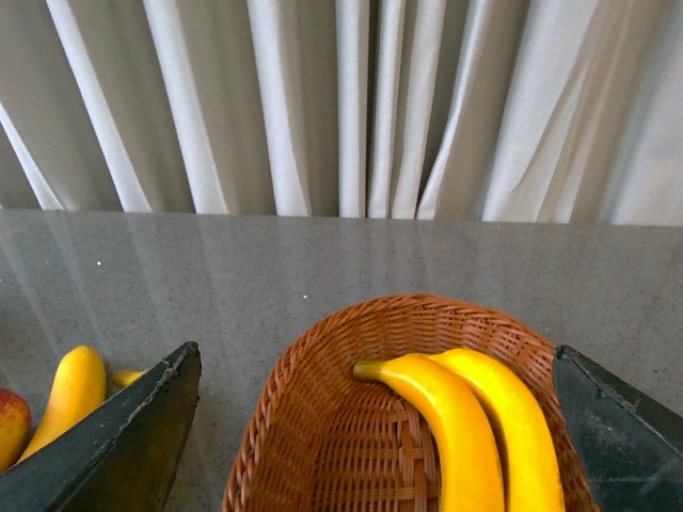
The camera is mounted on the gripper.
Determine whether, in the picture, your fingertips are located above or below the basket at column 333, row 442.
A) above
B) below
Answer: A
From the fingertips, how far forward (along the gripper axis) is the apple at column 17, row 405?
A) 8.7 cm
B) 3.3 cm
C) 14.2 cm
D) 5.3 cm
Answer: C
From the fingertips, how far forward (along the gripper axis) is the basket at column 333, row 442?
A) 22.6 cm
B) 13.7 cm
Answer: B
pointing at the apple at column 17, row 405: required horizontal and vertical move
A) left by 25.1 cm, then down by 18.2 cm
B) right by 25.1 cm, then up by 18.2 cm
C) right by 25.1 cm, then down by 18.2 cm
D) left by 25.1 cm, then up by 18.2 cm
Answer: A
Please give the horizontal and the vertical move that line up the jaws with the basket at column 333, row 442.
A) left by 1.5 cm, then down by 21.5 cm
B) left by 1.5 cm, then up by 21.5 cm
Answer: A
